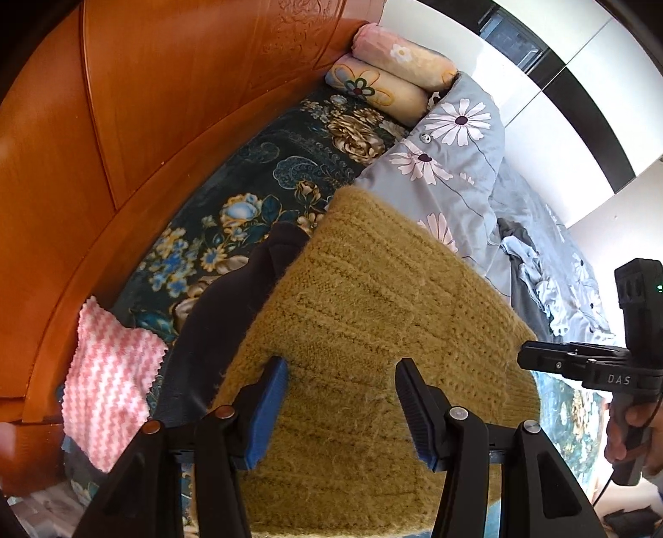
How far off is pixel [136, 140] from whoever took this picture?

218 mm

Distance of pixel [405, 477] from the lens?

112 mm

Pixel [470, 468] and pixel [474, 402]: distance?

140 mm

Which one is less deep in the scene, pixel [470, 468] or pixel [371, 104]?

pixel [470, 468]

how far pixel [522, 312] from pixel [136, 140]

876 mm

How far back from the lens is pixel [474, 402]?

154 mm

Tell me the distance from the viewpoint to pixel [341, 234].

155 mm

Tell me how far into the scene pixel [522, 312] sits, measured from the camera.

567 mm

